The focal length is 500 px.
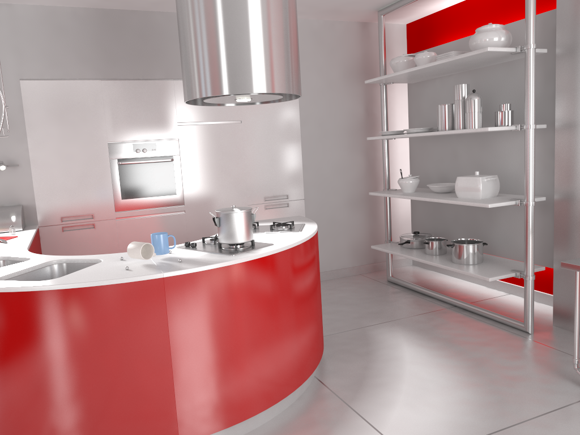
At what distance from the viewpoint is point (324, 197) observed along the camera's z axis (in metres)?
5.12

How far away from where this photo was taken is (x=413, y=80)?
180 inches

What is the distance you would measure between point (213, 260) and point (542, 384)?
1.94 metres

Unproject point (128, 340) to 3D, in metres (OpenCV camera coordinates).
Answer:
(-0.68, 0.52, 2.12)

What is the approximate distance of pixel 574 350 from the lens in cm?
273

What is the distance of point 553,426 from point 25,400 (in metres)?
2.38

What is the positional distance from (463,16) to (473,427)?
363 centimetres

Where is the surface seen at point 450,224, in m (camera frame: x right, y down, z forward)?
(1.46, 0.06, 4.58)

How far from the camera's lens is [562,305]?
11.5 feet

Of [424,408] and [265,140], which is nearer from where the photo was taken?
[424,408]

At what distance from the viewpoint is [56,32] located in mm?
3999

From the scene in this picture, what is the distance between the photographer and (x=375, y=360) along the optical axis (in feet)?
10.5

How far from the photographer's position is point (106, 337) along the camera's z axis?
209cm

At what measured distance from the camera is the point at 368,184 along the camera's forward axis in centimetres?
532

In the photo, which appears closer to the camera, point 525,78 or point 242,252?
point 242,252

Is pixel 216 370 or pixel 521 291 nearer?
pixel 216 370

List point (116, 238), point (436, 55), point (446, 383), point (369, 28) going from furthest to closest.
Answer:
point (369, 28) → point (116, 238) → point (436, 55) → point (446, 383)

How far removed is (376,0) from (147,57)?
2.04 metres

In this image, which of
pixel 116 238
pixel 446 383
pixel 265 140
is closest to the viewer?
pixel 446 383

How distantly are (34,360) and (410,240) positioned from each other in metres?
3.27

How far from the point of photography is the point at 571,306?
11.3ft

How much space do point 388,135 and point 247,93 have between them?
2001mm

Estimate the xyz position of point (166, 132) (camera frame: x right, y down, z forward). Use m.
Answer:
(-1.09, -0.75, 4.42)
